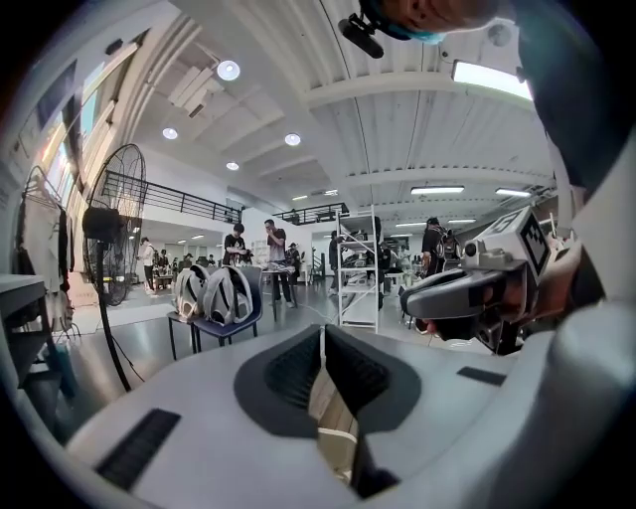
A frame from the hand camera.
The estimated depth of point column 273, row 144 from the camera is 4.73 metres.
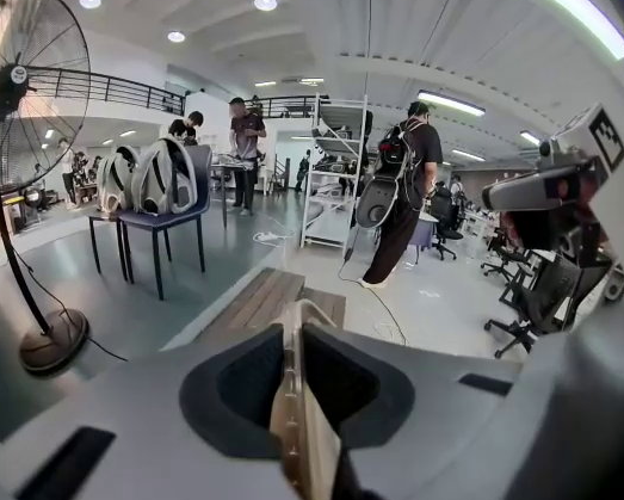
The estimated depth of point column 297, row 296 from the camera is 1.21 metres.
